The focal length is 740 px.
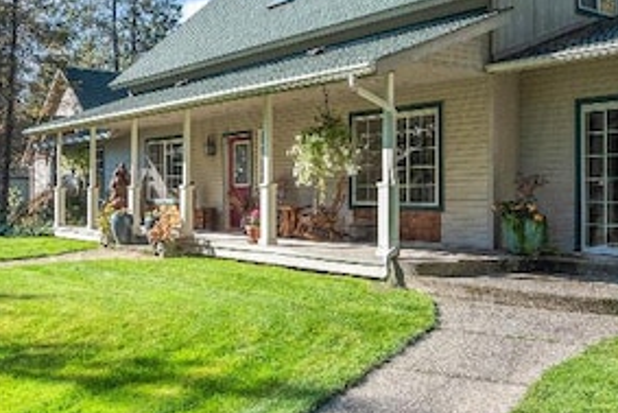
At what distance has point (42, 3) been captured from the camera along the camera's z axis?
24.0 metres

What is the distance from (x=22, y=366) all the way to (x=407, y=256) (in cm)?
528

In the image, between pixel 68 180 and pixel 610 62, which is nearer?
pixel 610 62

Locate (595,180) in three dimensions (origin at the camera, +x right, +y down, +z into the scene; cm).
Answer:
(377, -36, 1043)

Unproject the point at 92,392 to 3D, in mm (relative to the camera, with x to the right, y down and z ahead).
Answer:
(-1463, 1249, 4860)

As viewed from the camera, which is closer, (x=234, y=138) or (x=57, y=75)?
(x=234, y=138)

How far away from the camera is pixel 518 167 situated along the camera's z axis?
11.2m

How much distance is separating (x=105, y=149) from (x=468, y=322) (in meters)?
15.8

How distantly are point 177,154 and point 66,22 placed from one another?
12397 mm

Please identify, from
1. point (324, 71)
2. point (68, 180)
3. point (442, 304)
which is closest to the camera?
point (442, 304)

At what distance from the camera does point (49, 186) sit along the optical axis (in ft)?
83.7

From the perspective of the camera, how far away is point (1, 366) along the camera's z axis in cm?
545

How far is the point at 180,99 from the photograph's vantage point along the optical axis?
40.5ft

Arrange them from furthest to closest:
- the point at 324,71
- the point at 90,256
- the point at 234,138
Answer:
the point at 234,138 → the point at 90,256 → the point at 324,71

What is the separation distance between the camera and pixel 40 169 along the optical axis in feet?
87.1

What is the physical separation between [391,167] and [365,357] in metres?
3.68

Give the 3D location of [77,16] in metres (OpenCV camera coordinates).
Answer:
(-10.95, -8.96, 33.68)

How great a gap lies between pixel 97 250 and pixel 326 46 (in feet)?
18.5

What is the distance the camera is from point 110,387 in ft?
16.3

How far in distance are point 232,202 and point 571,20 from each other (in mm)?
7295

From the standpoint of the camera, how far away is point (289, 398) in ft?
15.8

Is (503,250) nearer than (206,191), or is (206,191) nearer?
(503,250)

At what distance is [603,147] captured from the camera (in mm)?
10351
